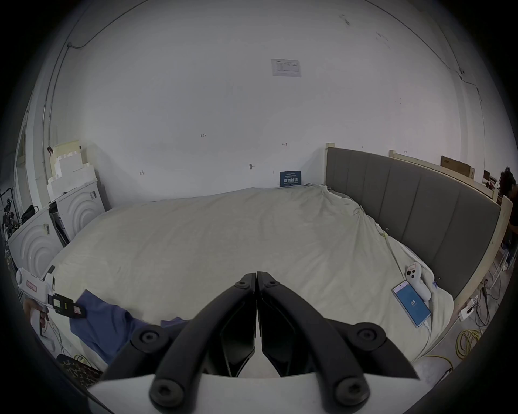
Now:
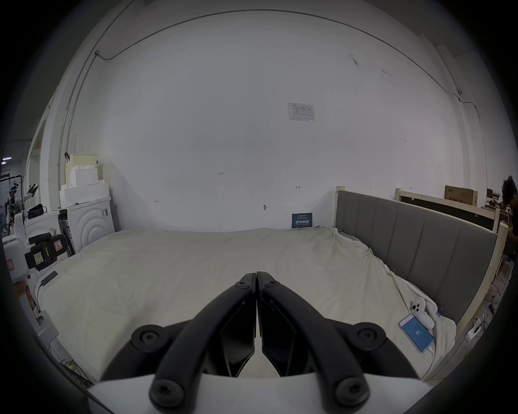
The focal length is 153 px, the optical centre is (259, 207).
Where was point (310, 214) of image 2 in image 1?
[298, 172]
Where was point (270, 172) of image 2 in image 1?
[255, 130]
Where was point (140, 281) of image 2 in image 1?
[126, 253]
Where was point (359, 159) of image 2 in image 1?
[350, 116]
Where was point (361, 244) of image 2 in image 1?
[352, 201]
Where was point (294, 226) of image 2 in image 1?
[282, 185]
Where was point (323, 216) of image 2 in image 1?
[313, 174]
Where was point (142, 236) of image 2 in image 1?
[130, 210]
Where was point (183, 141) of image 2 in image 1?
[162, 108]
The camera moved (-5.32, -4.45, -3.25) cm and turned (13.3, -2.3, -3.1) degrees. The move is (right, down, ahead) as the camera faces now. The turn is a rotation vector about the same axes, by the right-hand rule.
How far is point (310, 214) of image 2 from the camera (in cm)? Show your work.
Same point in image 1: (298, 172)
Lens distortion: small
Without the rotation = (298, 172) rotated by (-13.3, 2.3, 3.1) degrees = (304, 210)
Disparity in x = 304 - 310 = -6 px, too small to triangulate
Estimated depth ≈ 124.0 cm
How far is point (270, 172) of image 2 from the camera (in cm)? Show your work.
Same point in image 1: (255, 130)
Lens distortion: too large to triangulate
Estimated depth ≈ 117.7 cm
